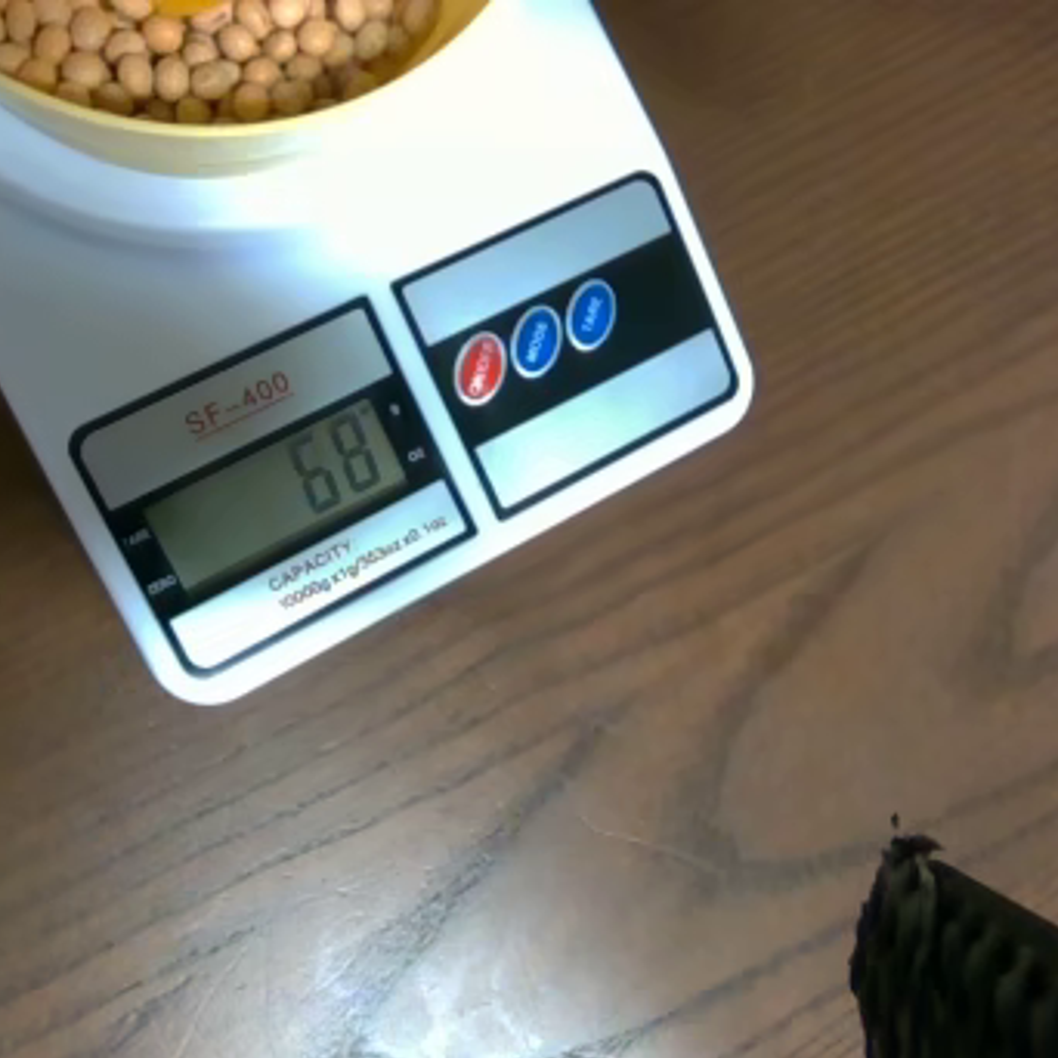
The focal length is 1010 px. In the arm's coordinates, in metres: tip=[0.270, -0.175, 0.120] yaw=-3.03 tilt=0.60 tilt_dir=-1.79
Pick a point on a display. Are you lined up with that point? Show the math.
Display: at (307, 477)
Where the gripper would land if lowered straight down: (270, 772)
Error right in the picture ≈ 0.004 m
Error up in the picture ≈ 0.061 m
Picture right, in the arm's axes = (cos(yaw), sin(yaw)) = (cos(-3.03), sin(-3.03)) = (-0.994, -0.111)
Picture up, in the arm's axes = (-sin(yaw), cos(yaw)) = (0.111, -0.994)
Move = error right × picture right + error up × picture up = 0.004 × (-0.994, -0.111) + 0.061 × (0.111, -0.994) = (0.003, -0.061) m
Goal = tip + move = (0.270, -0.175) + (0.003, -0.061) = (0.273, -0.236) m
Length of the move = √(0.003² + (-0.061)²) = 0.061 m
Lined up (within 0.02 m)? 0.061 ≥ 0.02, so no
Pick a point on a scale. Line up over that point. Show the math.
Scale: at (29, 249)
Where the gripper would land if lowered straight down: (270, 772)
Error right in the picture ≈ -0.051 m
Error up in the picture ≈ 0.101 m
Picture right, in the arm's axes = (cos(yaw), sin(yaw)) = (cos(-3.03), sin(-3.03)) = (-0.994, -0.111)
Picture up, in the arm's axes = (-sin(yaw), cos(yaw)) = (0.111, -0.994)
Move = error right × picture right + error up × picture up = -0.051 × (-0.994, -0.111) + 0.101 × (0.111, -0.994) = (0.062, -0.095) m
Goal = tip + move = (0.270, -0.175) + (0.062, -0.095) = (0.332, -0.270) m
Length of the move = √(0.062² + (-0.095)²) = 0.113 m
Lined up to begin with (within 0.02 m)? 0.113 ≥ 0.02, so no
